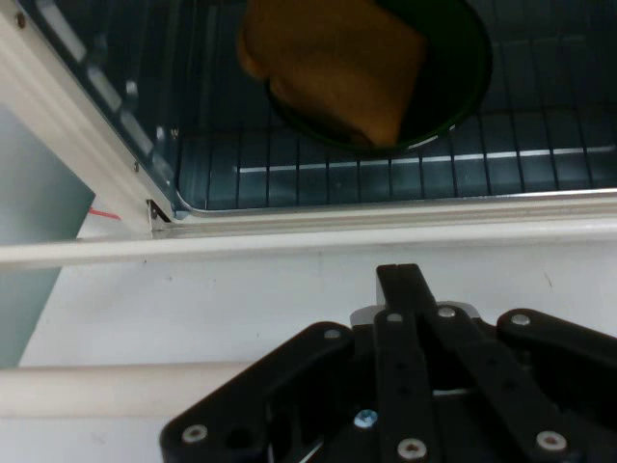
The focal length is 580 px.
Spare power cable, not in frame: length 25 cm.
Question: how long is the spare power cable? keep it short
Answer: 25 cm

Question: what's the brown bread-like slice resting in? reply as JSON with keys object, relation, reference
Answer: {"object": "brown bread-like slice", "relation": "in", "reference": "dark green dish"}

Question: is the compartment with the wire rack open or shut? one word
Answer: Open

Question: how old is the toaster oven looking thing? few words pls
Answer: Can't tell from the photo.

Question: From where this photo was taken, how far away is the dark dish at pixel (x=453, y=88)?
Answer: 39.7 cm

